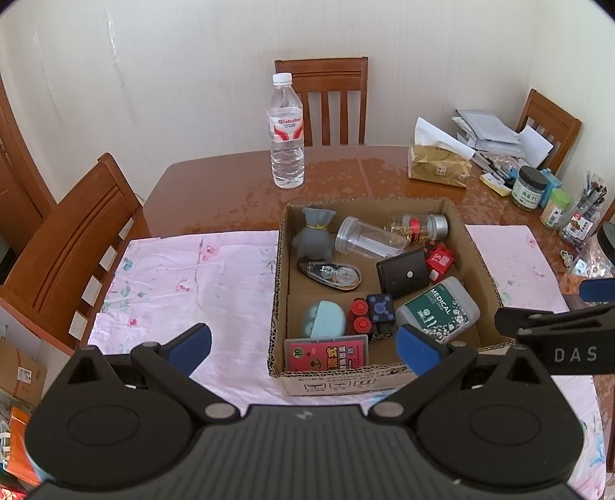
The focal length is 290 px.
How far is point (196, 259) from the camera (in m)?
0.432
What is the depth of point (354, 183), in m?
0.550
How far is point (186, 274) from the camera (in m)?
0.414
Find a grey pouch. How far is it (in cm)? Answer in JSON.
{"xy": [312, 244], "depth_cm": 37.8}
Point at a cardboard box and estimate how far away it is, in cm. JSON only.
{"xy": [298, 292], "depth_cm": 36.9}
